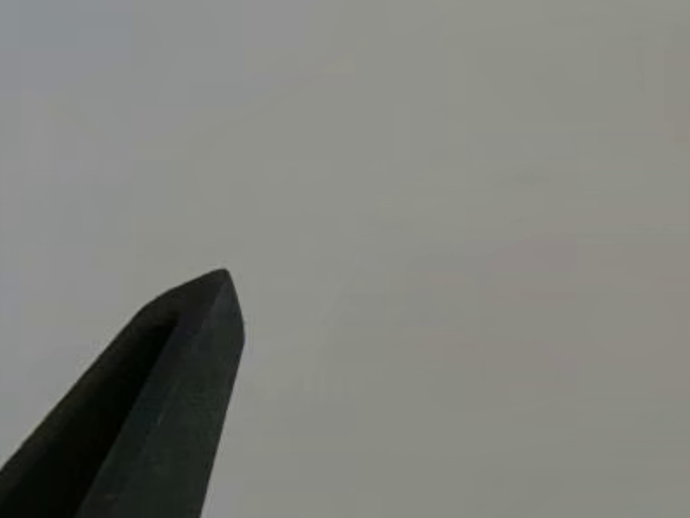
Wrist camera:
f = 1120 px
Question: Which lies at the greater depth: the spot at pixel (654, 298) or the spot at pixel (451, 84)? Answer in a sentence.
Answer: For the spot at pixel (654, 298) versus the spot at pixel (451, 84), the deeper object is the spot at pixel (451, 84).

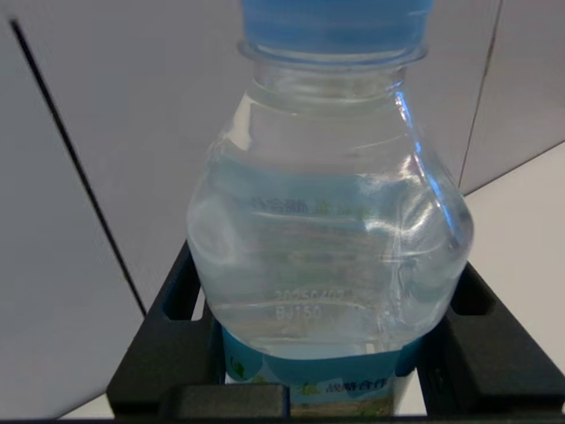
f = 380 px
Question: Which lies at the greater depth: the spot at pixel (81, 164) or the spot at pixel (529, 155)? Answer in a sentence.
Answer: For the spot at pixel (81, 164) versus the spot at pixel (529, 155), the deeper object is the spot at pixel (529, 155).

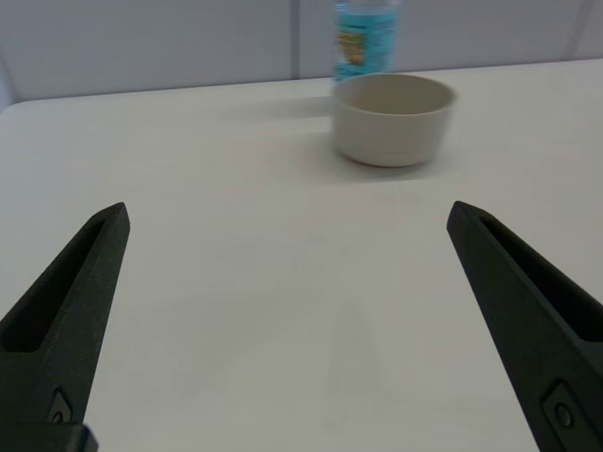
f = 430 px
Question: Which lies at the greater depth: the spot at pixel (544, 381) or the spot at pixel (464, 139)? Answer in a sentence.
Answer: For the spot at pixel (544, 381) versus the spot at pixel (464, 139), the deeper object is the spot at pixel (464, 139).

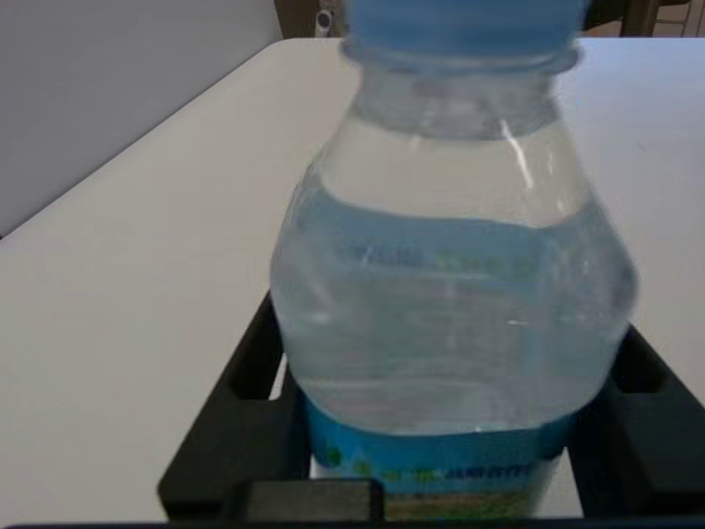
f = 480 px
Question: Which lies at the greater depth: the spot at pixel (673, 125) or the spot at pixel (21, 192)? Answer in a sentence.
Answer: For the spot at pixel (673, 125) versus the spot at pixel (21, 192), the deeper object is the spot at pixel (21, 192).

